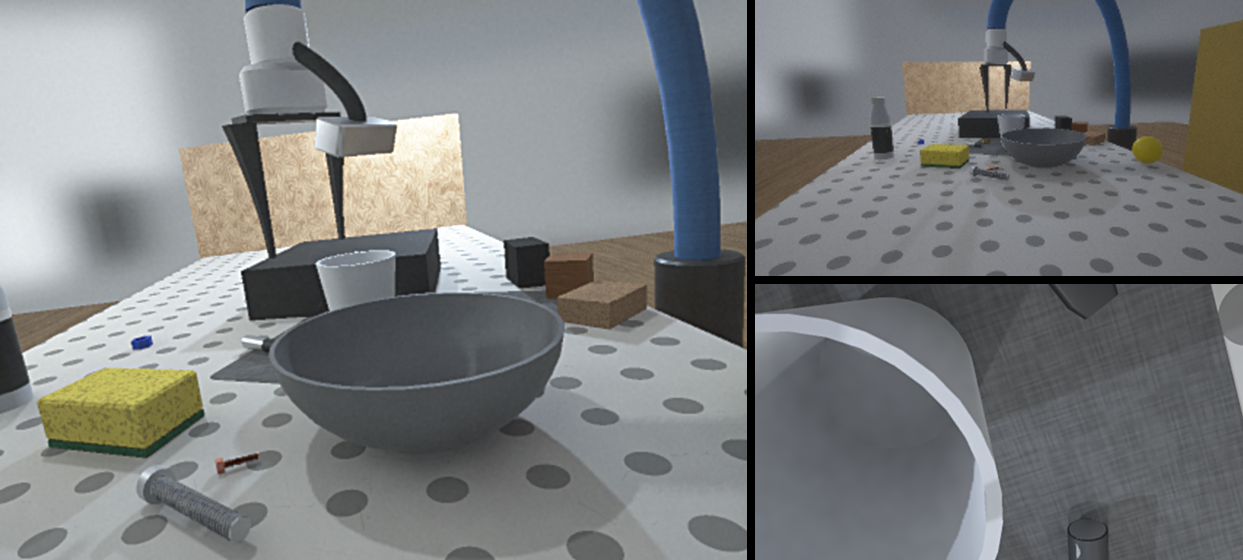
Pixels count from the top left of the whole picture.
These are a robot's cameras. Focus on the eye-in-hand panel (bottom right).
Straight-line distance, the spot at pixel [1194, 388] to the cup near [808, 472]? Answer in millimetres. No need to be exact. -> Roughly 124 mm.
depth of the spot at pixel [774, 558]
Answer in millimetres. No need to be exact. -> Roughly 137 mm.
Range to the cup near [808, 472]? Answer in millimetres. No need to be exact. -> Roughly 163 mm.
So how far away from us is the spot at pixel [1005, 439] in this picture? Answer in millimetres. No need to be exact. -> Roughly 190 mm.
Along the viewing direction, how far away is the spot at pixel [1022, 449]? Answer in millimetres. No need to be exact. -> Roughly 191 mm.
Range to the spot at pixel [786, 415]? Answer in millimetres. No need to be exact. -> Roughly 163 mm.
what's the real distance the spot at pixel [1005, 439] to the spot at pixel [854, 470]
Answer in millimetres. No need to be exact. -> Roughly 50 mm.
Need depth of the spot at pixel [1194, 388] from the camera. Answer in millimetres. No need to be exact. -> Roughly 181 mm.
